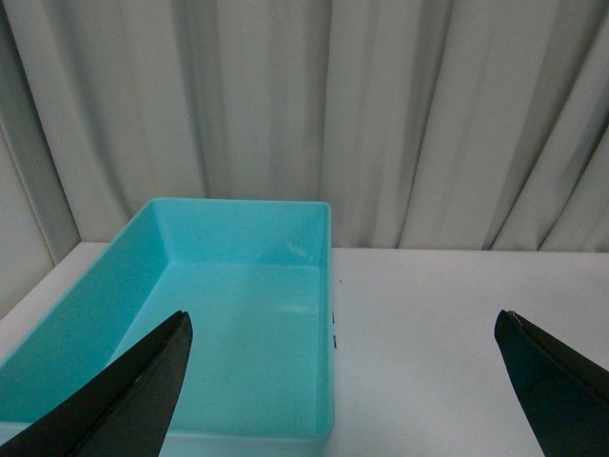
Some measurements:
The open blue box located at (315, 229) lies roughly 417 mm from the fingertips.
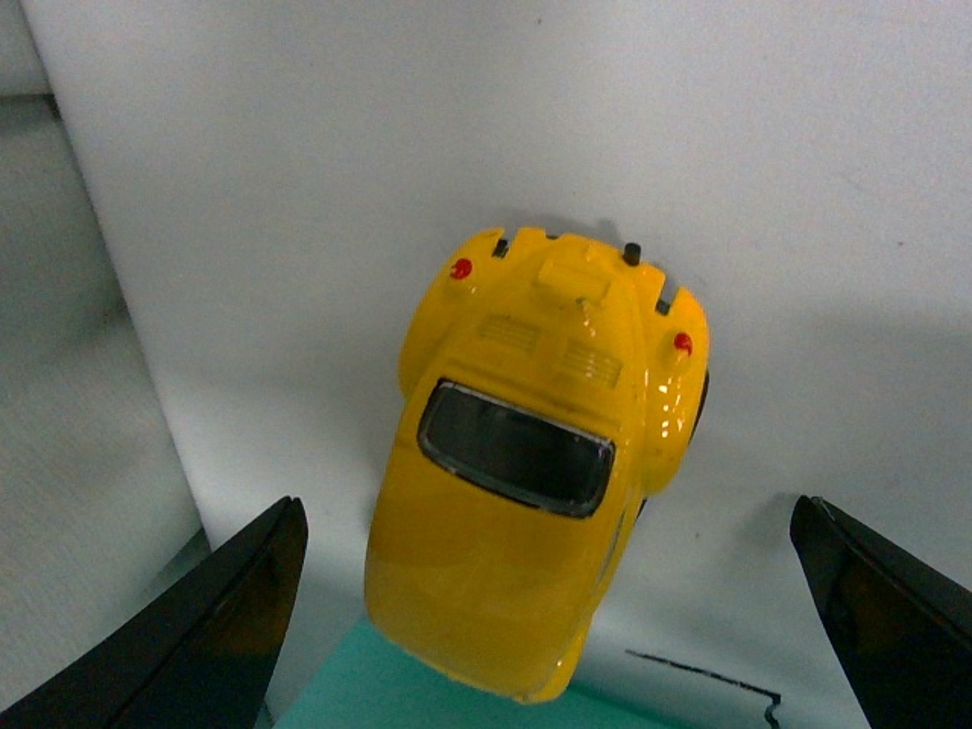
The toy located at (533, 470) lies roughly 27 mm from the fingertips.
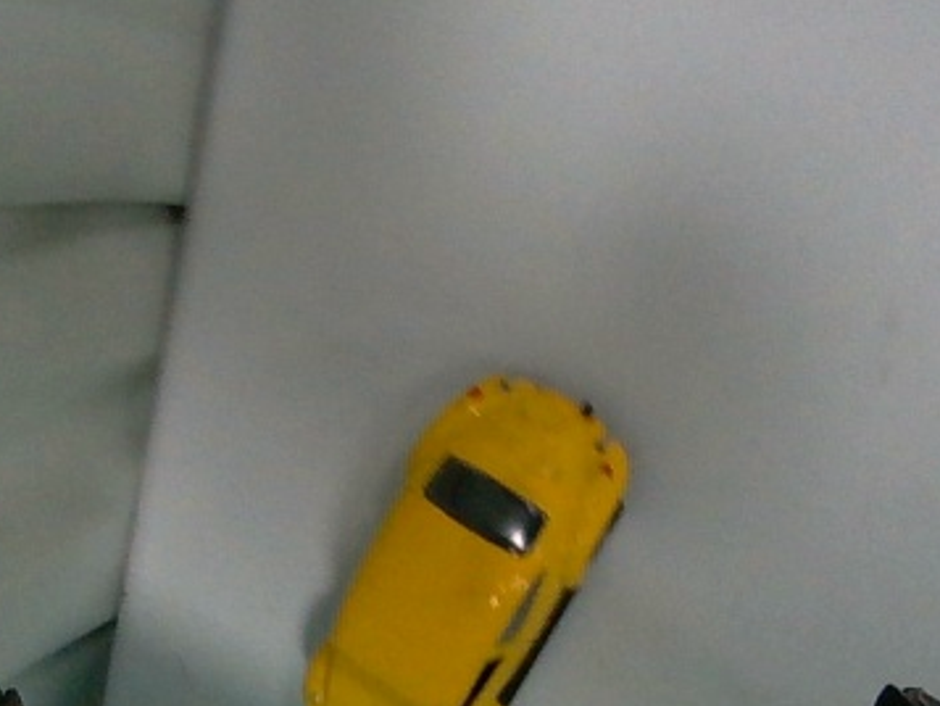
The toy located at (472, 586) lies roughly 114 mm from the fingertips.
